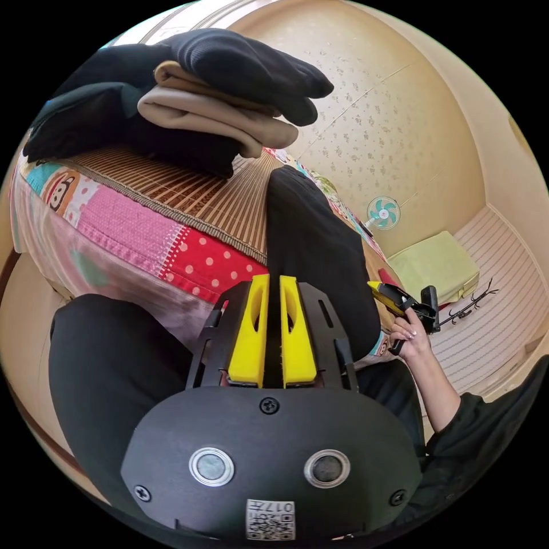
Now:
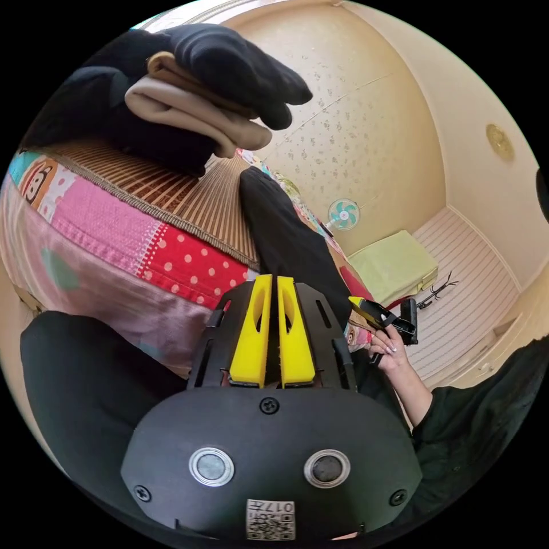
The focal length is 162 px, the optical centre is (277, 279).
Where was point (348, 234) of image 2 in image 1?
[389, 234]
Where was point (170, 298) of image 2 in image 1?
[191, 299]
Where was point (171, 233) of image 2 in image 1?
[193, 236]
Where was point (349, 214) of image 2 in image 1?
[389, 213]
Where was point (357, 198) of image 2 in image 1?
[397, 195]
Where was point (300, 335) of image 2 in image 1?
moved
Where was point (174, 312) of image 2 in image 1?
[196, 312]
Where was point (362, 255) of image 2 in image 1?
[403, 256]
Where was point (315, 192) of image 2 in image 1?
[353, 190]
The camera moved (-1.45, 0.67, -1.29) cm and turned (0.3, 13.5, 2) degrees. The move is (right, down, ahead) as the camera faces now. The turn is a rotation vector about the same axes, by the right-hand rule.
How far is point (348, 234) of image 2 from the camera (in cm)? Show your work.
In image 1: (389, 234)
Lens distortion: too large to triangulate
Estimated depth ≈ 209.6 cm
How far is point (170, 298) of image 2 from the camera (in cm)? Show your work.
In image 1: (191, 299)
Lens distortion: too large to triangulate
Estimated depth ≈ 14.5 cm
